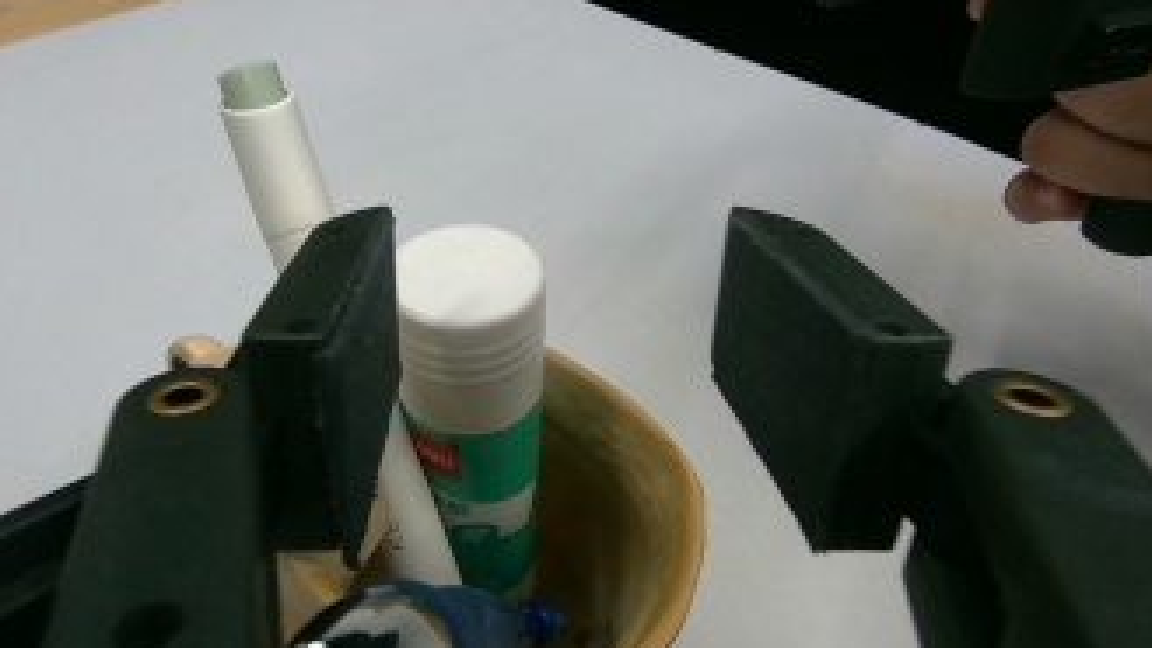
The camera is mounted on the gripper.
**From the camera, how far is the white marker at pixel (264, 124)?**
12.3 cm.

